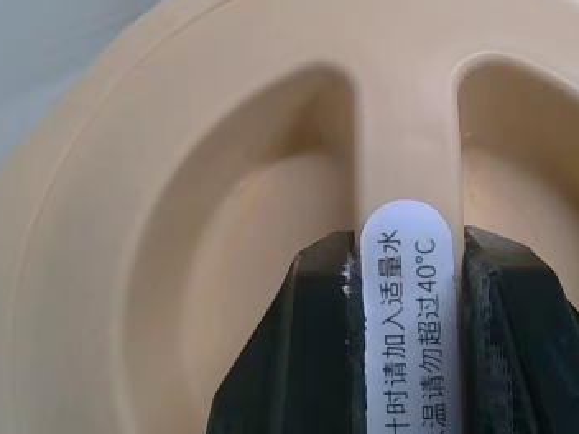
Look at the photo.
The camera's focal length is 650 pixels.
Out of the surface at (x=153, y=316) and the surface at (x=418, y=416), which one is the farther away? Answer: the surface at (x=153, y=316)
Does the surface at (x=249, y=393) appear deeper in the image than the surface at (x=213, y=257)? Answer: no
distance from camera to the surface at (x=178, y=79)? I need it in millimetres. Answer: approximately 110 mm
Could you estimate how far the surface at (x=109, y=124) is from the camera? I need it in millimetres. Answer: approximately 110 mm
Determine whether the surface at (x=461, y=393) is located at a distance greater than 50 mm from the camera. Answer: yes
I'm wondering how far the surface at (x=109, y=124) is from the surface at (x=213, y=257). I need it in millimetres. Answer: approximately 29 mm
